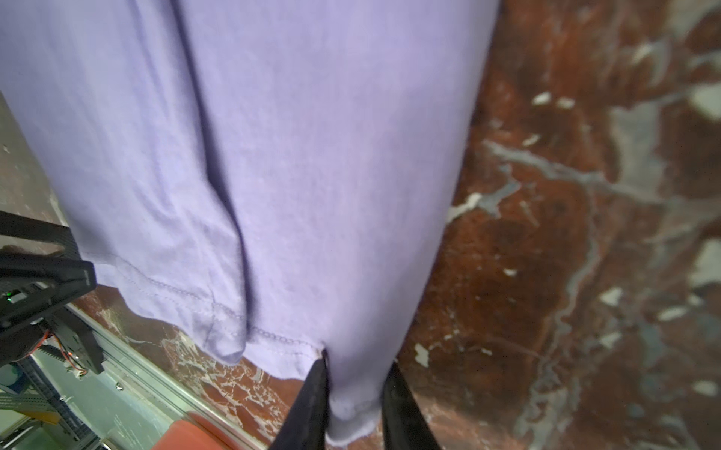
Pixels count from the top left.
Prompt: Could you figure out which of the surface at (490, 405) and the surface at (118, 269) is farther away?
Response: Of the two, the surface at (490, 405) and the surface at (118, 269), the farther is the surface at (118, 269).

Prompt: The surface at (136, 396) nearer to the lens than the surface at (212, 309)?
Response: No.

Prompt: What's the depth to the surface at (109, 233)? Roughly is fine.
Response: In camera coordinates, the surface at (109, 233) has a depth of 5 inches.

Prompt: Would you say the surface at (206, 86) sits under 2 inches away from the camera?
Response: No.

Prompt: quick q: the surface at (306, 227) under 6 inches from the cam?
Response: Yes.

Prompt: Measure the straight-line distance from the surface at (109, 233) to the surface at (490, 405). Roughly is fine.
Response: The Euclidean distance from the surface at (109, 233) to the surface at (490, 405) measures 7 inches.

